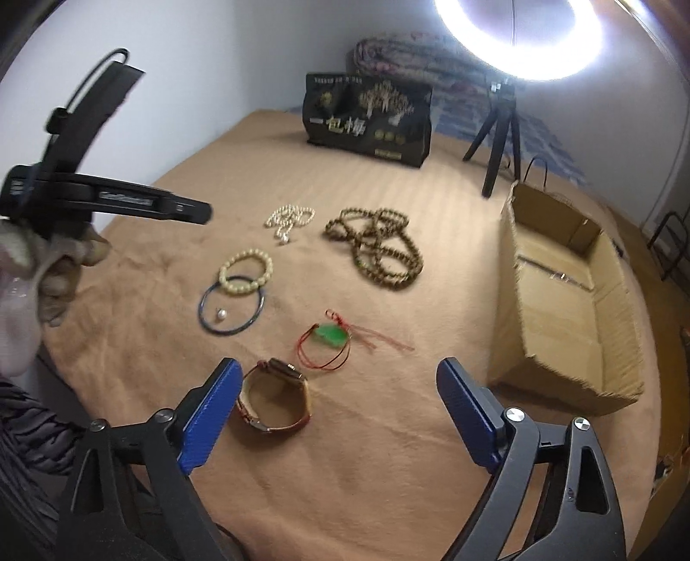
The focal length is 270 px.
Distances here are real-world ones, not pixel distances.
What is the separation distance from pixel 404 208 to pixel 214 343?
274 millimetres

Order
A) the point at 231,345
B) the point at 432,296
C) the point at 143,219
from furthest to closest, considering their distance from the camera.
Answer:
the point at 143,219
the point at 432,296
the point at 231,345

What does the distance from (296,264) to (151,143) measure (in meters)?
0.448

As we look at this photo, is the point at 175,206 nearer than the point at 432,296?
Yes

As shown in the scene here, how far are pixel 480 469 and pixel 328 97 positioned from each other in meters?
0.550

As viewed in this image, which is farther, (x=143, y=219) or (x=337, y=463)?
(x=143, y=219)

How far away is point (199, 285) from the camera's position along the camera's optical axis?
10.27 inches

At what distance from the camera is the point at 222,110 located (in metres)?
0.508

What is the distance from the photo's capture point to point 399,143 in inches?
15.04

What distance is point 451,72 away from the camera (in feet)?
2.468

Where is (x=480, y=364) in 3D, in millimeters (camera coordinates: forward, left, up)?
(198, -121, -66)

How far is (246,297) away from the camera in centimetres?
25.1

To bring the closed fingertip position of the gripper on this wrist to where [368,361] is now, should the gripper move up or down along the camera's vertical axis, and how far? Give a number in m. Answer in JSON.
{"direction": "down", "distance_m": 0.023}

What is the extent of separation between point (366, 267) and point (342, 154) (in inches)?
10.91

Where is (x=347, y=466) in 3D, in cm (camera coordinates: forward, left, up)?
(15.8, -0.6, -12.7)

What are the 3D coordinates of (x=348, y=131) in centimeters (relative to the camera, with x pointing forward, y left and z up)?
(41.2, -1.7, 27.4)

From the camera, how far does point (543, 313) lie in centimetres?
21.7

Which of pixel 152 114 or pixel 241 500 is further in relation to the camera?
pixel 152 114

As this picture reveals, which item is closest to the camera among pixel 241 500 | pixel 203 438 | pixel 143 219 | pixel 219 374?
pixel 203 438

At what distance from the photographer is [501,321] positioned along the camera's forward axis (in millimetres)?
199

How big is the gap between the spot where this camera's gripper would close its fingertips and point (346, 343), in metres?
0.088

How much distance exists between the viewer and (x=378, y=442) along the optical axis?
16.7 cm

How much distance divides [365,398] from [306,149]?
1.443 ft

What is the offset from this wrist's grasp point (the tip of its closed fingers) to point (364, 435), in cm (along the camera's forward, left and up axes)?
(4.2, -1.7, -7.1)

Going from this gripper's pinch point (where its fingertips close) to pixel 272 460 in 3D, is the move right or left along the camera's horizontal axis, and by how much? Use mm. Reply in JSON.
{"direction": "left", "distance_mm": 50}

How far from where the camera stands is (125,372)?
197 mm

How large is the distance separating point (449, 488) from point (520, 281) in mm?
222
